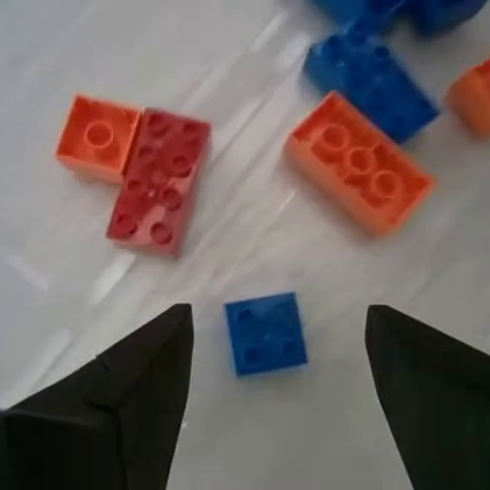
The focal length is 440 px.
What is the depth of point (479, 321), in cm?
21.8
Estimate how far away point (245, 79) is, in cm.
23.4
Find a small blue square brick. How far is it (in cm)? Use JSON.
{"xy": [266, 334], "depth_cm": 18.8}
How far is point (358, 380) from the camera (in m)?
0.211
